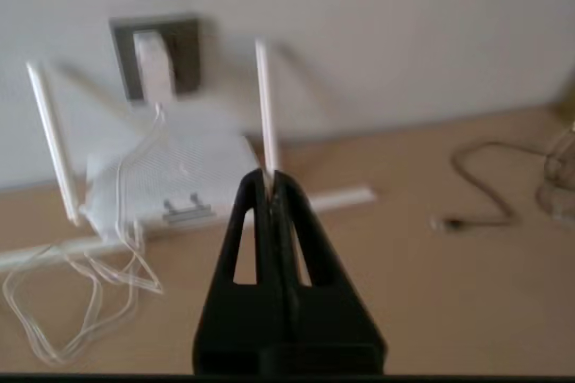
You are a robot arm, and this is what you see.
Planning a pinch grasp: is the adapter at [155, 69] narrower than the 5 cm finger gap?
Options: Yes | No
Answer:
Yes
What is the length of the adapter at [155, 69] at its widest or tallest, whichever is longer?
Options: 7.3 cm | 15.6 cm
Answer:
7.3 cm
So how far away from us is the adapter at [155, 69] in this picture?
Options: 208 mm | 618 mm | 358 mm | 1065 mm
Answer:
358 mm
